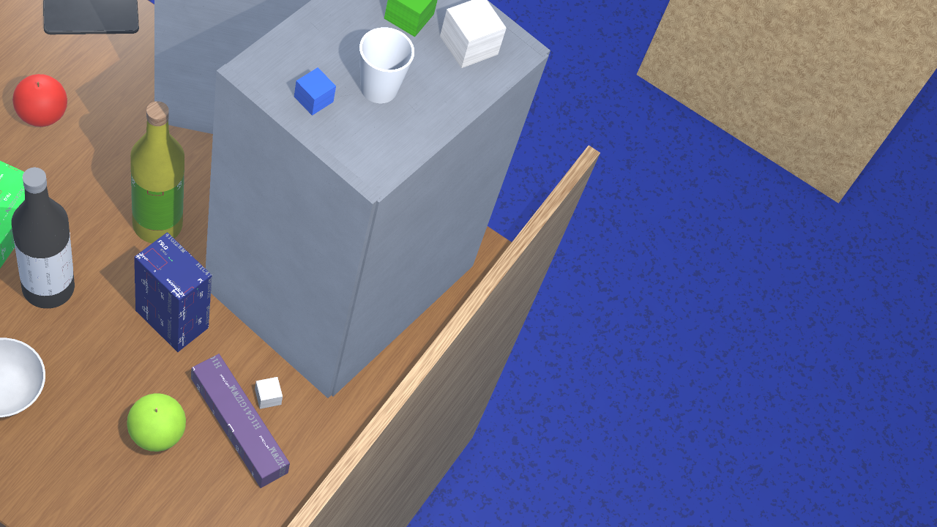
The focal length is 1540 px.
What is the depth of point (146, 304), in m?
2.234
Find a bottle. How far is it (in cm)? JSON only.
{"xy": [157, 178], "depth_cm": 218.8}
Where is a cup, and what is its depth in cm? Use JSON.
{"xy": [383, 63], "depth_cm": 187.5}
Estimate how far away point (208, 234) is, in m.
2.184
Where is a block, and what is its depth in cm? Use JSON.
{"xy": [472, 31], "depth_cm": 188.1}
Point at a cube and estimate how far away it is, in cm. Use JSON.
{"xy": [269, 392], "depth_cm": 222.3}
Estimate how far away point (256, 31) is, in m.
2.218
